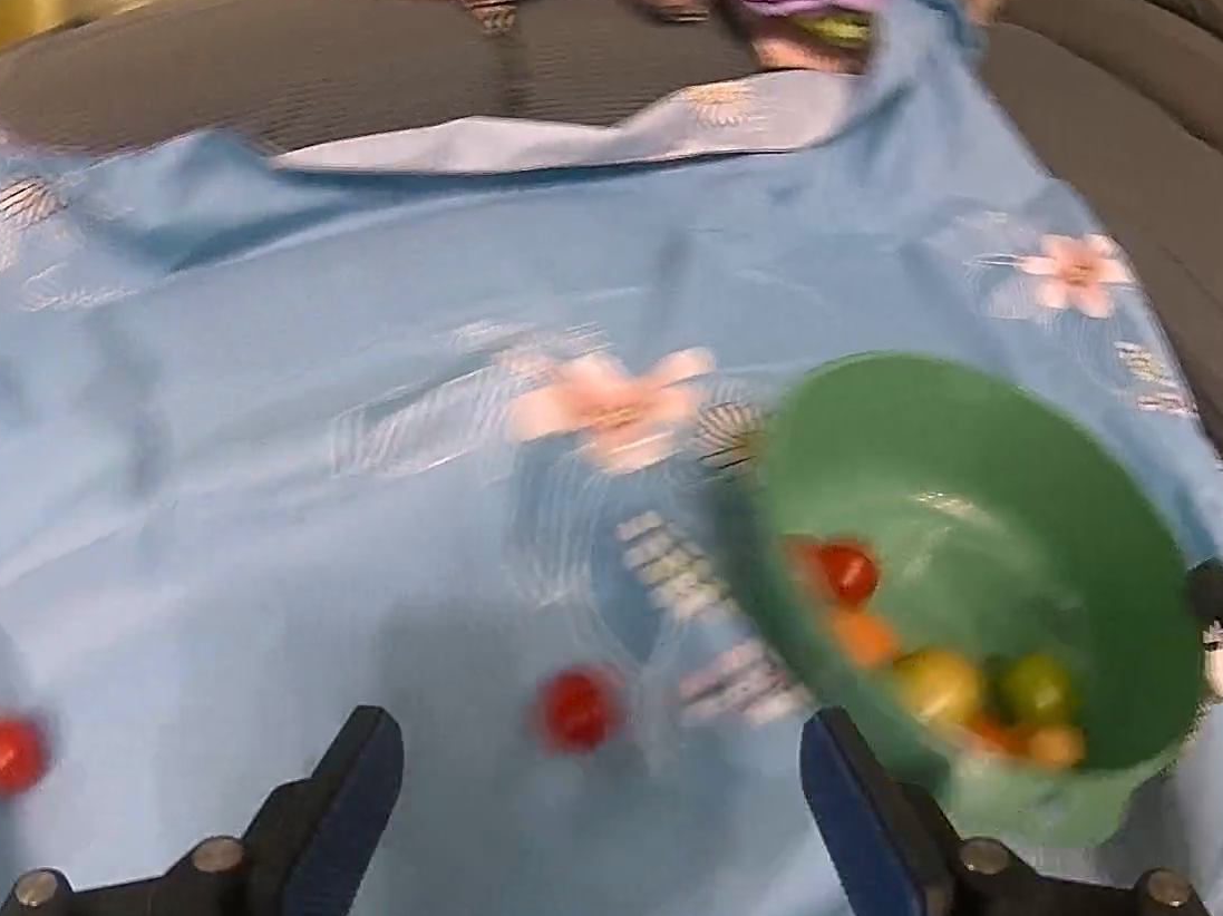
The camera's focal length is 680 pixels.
From this photo, how wide is the dark red tomato at <580, 707>? I need it in mm. No need to be exact.
Answer: roughly 26 millimeters
camera to the blue flowered cloth at <190, 450> distance pls
I need it in mm. No need to be exact.
Answer: roughly 263 millimeters
how far the dark red tomato at <580, 707> from the green bowl at <1012, 541>
I need it in mm. No need to be exact.
Answer: roughly 237 millimeters
